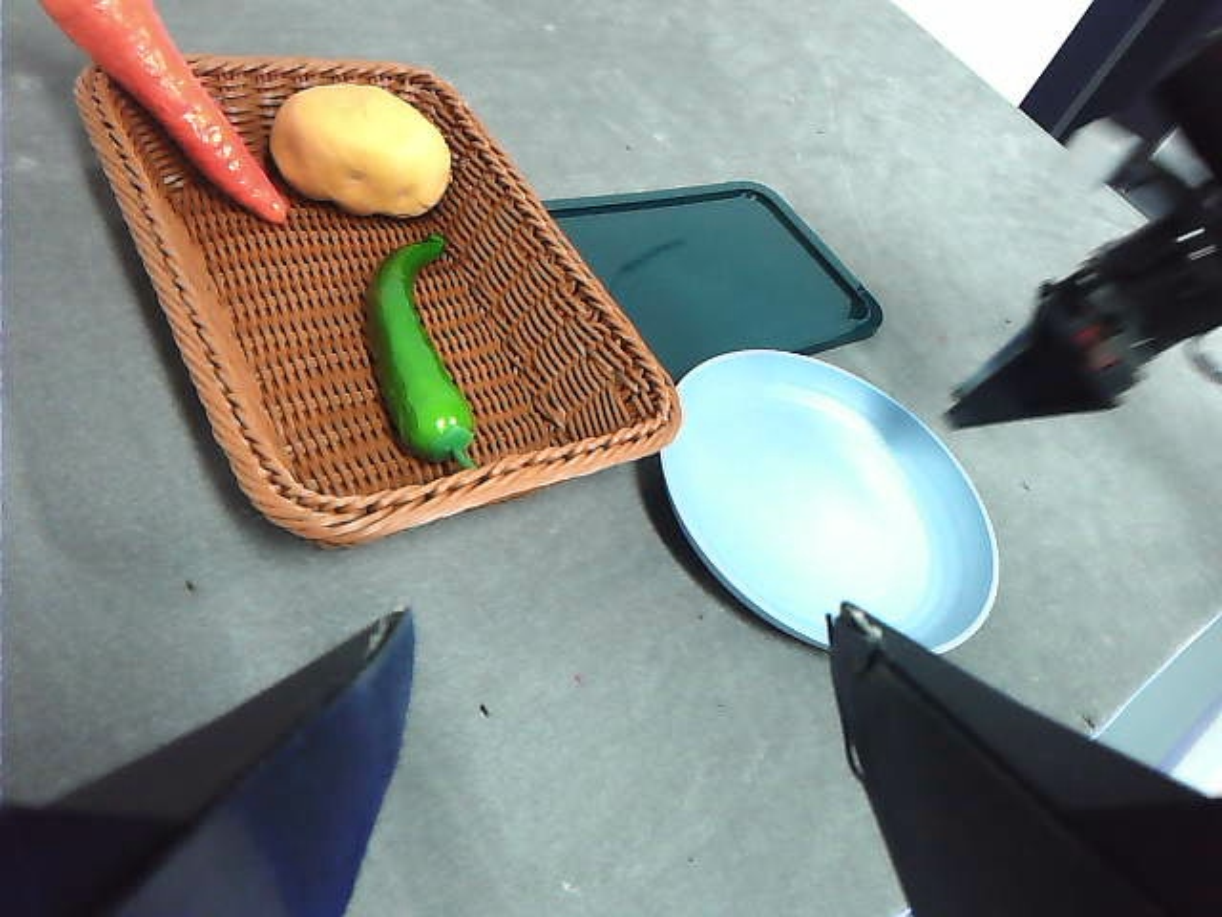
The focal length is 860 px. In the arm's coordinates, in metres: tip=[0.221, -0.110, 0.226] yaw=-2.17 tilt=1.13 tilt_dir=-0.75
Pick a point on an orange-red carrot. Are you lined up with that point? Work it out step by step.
Orange-red carrot: at (168, 90)
Spot straight below the gripper: below the image
Offset right in the image ≈ -0.183 m
Offset up in the image ≈ 0.328 m
Image right, in the arm's axes = (cos(yaw), sin(yaw)) = (cos(-2.17), sin(-2.17)) = (-0.564, -0.826)
Image up, in the arm's axes = (-sin(yaw), cos(yaw)) = (0.826, -0.564)
Move = offset right * image right + offset up * image up = -0.183 * (-0.564, -0.826) + 0.328 * (0.826, -0.564) = (0.374, -0.034) m
Target = tip + move = (0.221, -0.110) + (0.374, -0.034) = (0.595, -0.144) m
Distance to move = sqrt(0.374^2 + (-0.034)^2) = 0.376 m
Lined up (within 0.02 m)? 0.376 >= 0.02, so no
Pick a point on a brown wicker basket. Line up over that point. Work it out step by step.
Brown wicker basket: at (230, 392)
Spot straight below the gripper: below the image
Offset right in the image ≈ -0.109 m
Offset up in the image ≈ 0.167 m
Image right, in the arm's axes = (cos(yaw), sin(yaw)) = (cos(-2.17), sin(-2.17)) = (-0.564, -0.826)
Image up, in the arm's axes = (-sin(yaw), cos(yaw)) = (0.826, -0.564)
Move = offset right * image right + offset up * image up = -0.109 * (-0.564, -0.826) + 0.167 * (0.826, -0.564) = (0.199, -0.004) m
Target = tip + move = (0.221, -0.110) + (0.199, -0.004) = (0.420, -0.114) m
Distance to move = sqrt(0.199^2 + (-0.004)^2) = 0.199 m
Lined up before the move (within 0.02 m)? 0.199 >= 0.02, so no
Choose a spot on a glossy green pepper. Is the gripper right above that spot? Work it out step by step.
Glossy green pepper: at (417, 363)
Spot straight below the gripper: below the image
Offset right in the image ≈ -0.047 m
Offset up in the image ≈ 0.227 m
Image right, in the arm's axes = (cos(yaw), sin(yaw)) = (cos(-2.17), sin(-2.17)) = (-0.564, -0.826)
Image up, in the arm's axes = (-sin(yaw), cos(yaw)) = (0.826, -0.564)
Move = offset right * image right + offset up * image up = -0.047 * (-0.564, -0.826) + 0.227 * (0.826, -0.564) = (0.214, -0.089) m
Target = tip + move = (0.221, -0.110) + (0.214, -0.089) = (0.435, -0.199) m
Distance to move = sqrt(0.214^2 + (-0.089)^2) = 0.232 m
Lined up (within 0.02 m)? 0.232 >= 0.02, so no
